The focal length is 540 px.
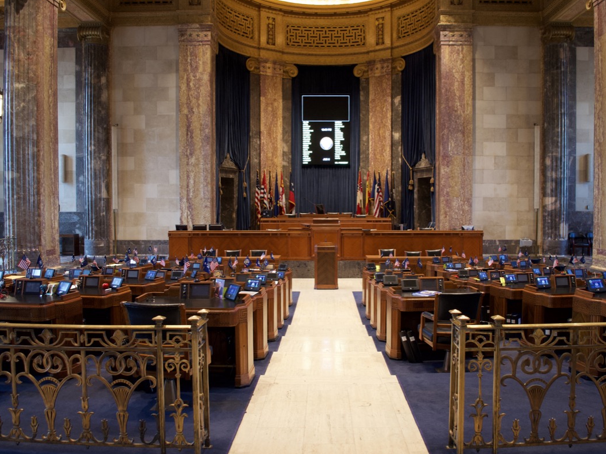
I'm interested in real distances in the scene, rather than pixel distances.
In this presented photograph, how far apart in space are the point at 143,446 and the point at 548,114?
15796 millimetres

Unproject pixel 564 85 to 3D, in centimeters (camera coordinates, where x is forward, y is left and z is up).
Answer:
(1589, -784, 424)

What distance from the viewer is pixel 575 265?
34.4 ft

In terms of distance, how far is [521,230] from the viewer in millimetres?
16555

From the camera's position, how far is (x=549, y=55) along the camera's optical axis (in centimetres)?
1597

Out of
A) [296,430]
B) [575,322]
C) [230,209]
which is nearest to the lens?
[296,430]

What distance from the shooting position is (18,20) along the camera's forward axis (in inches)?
444

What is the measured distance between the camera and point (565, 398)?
4.90 m

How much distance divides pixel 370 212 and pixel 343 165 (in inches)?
90.5

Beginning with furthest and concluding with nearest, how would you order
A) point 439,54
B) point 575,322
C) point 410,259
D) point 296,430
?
1. point 439,54
2. point 410,259
3. point 575,322
4. point 296,430

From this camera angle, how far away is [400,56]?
65.8 feet

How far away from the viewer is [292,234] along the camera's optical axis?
14630 mm

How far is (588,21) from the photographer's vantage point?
1594 cm

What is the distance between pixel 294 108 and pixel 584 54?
10.3 meters

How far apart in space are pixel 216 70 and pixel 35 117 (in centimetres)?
794

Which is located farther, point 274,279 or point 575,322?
point 274,279

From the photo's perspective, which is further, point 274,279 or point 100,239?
point 100,239

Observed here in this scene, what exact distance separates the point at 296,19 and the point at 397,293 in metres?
16.9

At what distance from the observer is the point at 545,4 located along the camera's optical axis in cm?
1588

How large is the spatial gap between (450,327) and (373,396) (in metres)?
1.25

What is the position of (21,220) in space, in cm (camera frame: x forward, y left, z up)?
(1124, 581, 12)

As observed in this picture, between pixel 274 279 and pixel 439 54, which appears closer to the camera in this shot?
pixel 274 279

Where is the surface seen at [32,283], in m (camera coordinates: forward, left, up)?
(6.40, 3.18, -0.66)
